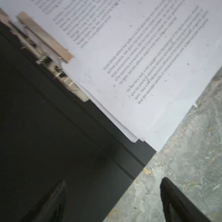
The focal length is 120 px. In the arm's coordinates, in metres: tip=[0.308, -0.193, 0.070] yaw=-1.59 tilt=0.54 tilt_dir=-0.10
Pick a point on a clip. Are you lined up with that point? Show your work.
Clip: at (47, 38)
Where the gripper would land: (109, 162)
Gap right in the image ≈ -0.064 m
Gap up in the image ≈ 0.127 m
Image right, in the arm's axes = (cos(yaw), sin(yaw)) = (cos(-1.59), sin(-1.59)) = (-0.019, -1.000)
Image up, in the arm's axes = (-sin(yaw), cos(yaw)) = (1.000, -0.019)
Move = gap right × image right + gap up × image up = -0.064 × (-0.019, -1.000) + 0.127 × (1.000, -0.019) = (0.128, 0.062) m
Goal = tip + move = (0.308, -0.193) + (0.128, 0.062) = (0.436, -0.131) m
Distance to move = √(0.128² + 0.062²) = 0.142 m
Lined up (within 0.02 m)? 0.142 ≥ 0.02, so no
